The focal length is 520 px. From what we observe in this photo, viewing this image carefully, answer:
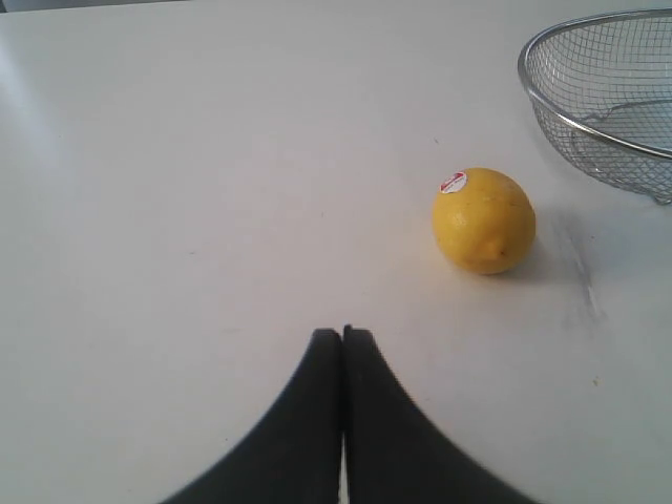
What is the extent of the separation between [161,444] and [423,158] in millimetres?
260

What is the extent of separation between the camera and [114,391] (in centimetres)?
24.6

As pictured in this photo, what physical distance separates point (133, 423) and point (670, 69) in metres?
0.468

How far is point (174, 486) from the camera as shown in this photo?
0.701ft

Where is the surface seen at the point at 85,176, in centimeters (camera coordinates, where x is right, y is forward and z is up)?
(-18.0, 37.6, 3.7)

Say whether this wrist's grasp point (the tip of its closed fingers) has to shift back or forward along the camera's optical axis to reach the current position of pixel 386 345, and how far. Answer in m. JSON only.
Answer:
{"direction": "forward", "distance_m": 0.143}

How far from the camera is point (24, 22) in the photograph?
0.598 metres

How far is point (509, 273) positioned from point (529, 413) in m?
0.087

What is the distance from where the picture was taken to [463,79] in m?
0.474

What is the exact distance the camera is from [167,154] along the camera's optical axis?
39.6cm

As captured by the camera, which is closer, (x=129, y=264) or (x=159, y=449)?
(x=159, y=449)

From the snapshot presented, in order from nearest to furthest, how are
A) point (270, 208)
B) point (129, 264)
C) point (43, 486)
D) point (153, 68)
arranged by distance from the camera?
point (43, 486) → point (129, 264) → point (270, 208) → point (153, 68)

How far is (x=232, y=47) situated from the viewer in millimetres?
538

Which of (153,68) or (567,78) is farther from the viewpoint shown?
(153,68)

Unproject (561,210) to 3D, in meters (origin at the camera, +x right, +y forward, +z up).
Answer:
(0.148, 0.340, 0.012)

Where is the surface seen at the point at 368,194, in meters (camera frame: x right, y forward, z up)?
(0.023, 0.356, 0.023)

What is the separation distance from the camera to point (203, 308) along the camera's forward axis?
0.283m

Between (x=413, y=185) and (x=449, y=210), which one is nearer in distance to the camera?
(x=449, y=210)

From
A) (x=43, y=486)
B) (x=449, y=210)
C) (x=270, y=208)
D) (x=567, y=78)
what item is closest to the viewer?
(x=43, y=486)

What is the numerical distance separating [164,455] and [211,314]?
0.076 m

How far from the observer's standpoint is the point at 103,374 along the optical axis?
25.3 cm

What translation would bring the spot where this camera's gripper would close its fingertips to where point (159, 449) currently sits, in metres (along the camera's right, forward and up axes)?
(-0.077, 0.105, -0.064)

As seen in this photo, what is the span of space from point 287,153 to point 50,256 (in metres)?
0.173

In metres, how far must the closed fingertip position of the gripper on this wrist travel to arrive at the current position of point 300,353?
0.146

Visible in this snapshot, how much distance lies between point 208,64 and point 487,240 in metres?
0.359

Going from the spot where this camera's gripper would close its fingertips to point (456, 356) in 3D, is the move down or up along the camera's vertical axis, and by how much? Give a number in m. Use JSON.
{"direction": "down", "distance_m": 0.032}

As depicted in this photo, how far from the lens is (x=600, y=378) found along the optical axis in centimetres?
24.8
